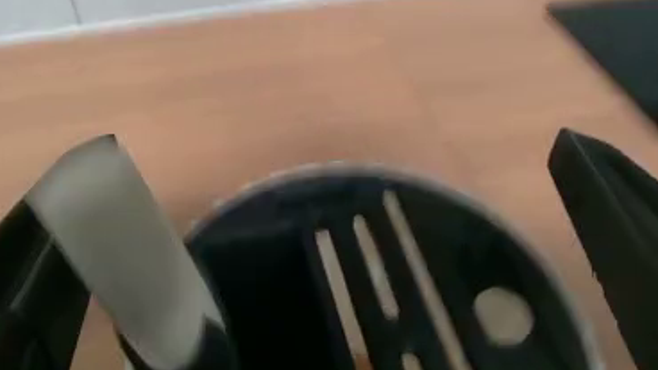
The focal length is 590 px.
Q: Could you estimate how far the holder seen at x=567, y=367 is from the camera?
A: ~16.8 cm
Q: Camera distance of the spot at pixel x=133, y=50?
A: ~55.7 cm
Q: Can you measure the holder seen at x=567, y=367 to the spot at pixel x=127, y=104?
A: ~43.3 cm
